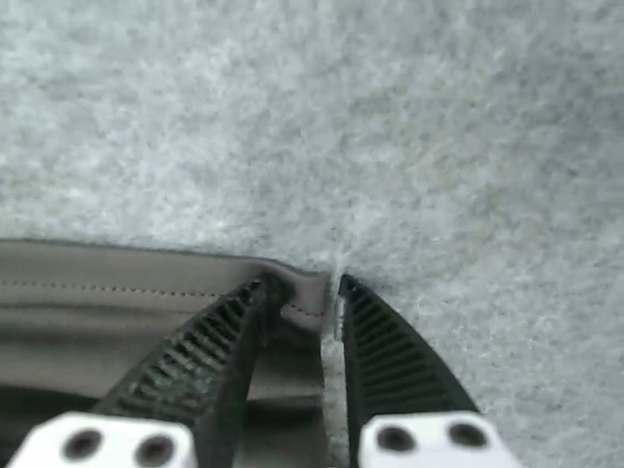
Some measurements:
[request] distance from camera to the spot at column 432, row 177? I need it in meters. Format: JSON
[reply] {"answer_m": 0.121}
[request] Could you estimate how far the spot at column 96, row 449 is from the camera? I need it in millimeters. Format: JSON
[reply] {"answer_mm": 73}
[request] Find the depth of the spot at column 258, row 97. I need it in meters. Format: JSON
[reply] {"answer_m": 0.113}
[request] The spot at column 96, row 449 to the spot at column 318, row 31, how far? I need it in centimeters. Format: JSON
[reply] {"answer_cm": 9.7}
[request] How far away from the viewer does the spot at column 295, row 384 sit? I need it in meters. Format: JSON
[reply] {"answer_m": 0.148}
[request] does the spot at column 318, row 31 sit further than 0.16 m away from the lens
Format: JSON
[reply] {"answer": false}
